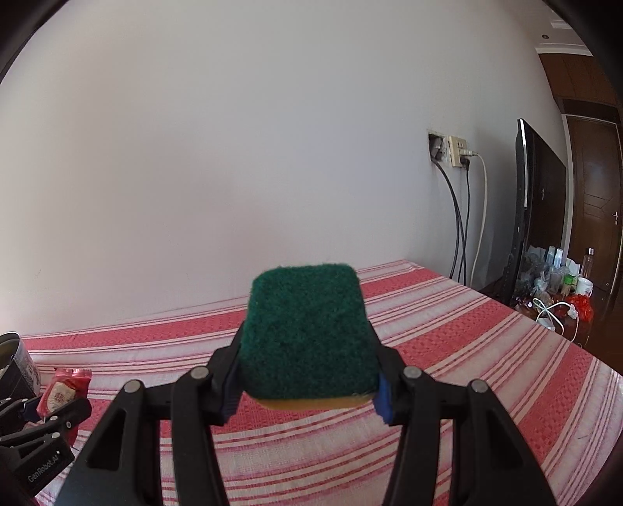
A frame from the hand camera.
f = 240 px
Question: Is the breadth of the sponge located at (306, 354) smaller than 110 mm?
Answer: Yes

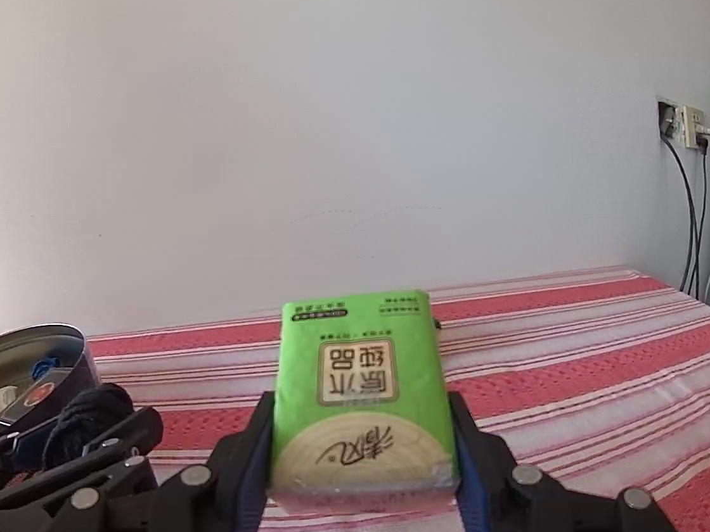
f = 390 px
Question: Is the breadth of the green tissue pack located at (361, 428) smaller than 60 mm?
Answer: Yes

